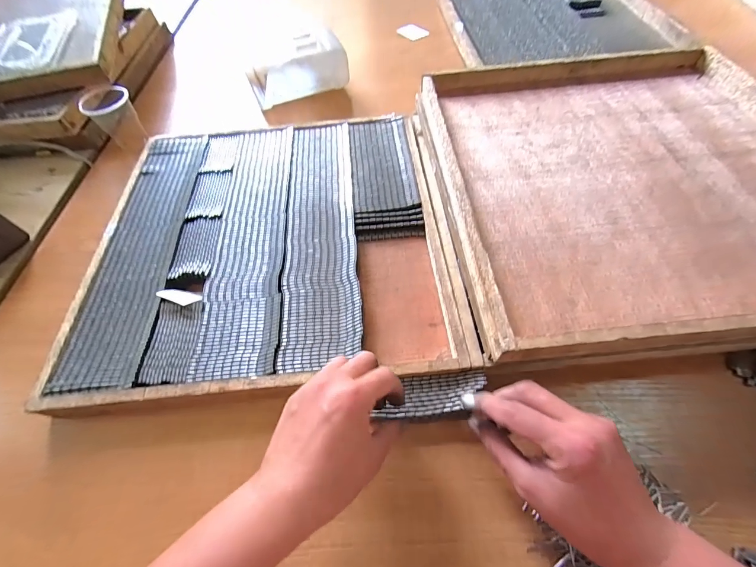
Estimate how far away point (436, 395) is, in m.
0.291
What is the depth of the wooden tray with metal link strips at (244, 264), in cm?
40.0
